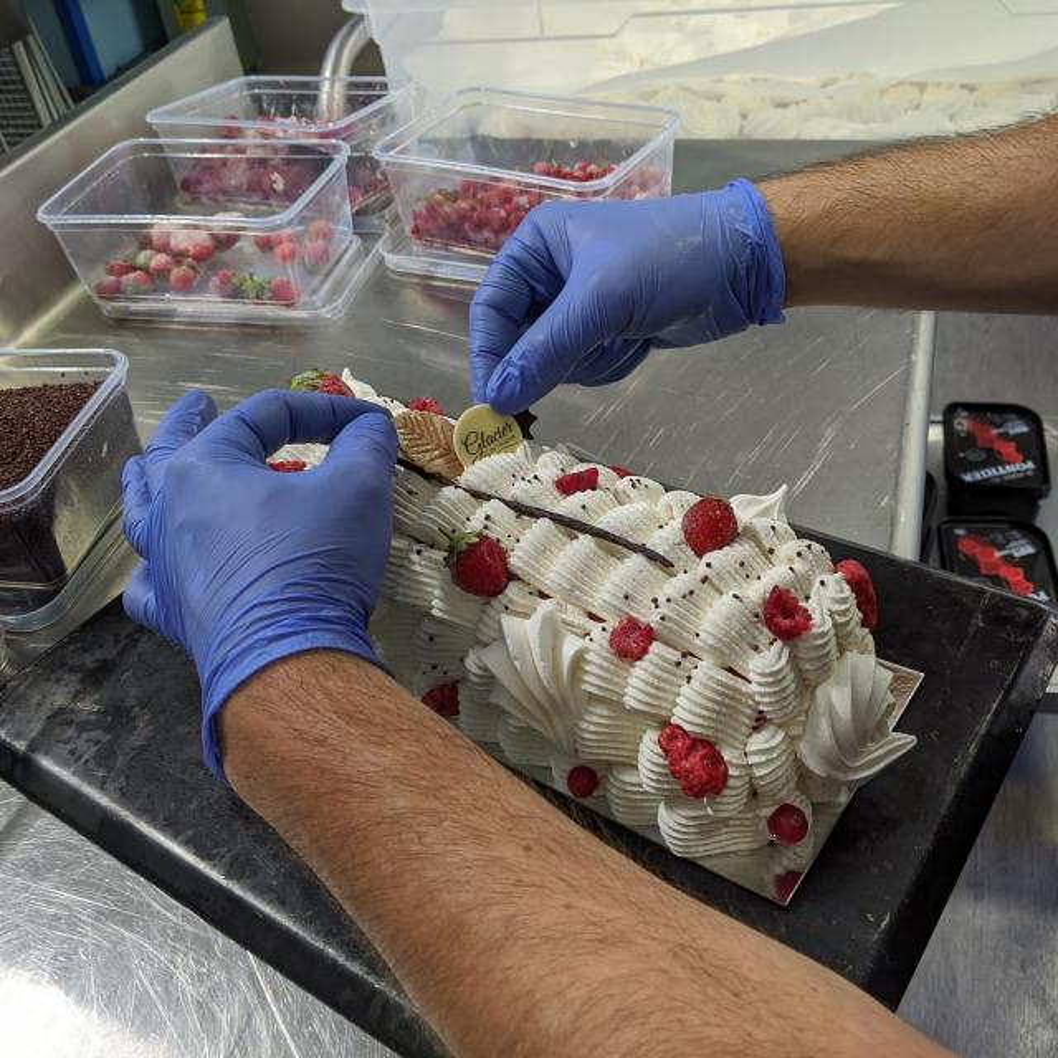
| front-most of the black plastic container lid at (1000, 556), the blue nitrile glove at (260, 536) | blue nitrile glove |
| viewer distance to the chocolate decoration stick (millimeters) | 672 |
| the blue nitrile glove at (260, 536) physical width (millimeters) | 108 |
